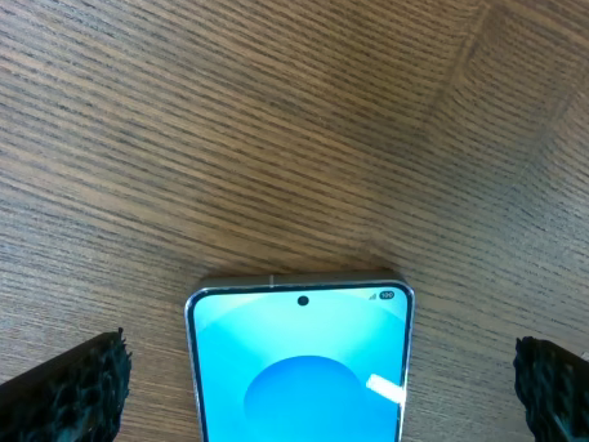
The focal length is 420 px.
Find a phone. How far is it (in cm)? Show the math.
Position in the image: (299, 336)
Opposite edges: (191, 356), (409, 356)
Size in pixels = 409 - 191 = 218 px
Physical size ≈ 7.0 cm
Distance from the camera = focal length × physical size / size in pixels = 420 × 7.0 / 218 = 13.5 cm
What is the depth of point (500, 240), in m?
0.139
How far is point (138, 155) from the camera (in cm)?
11.4
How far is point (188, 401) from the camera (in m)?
0.143
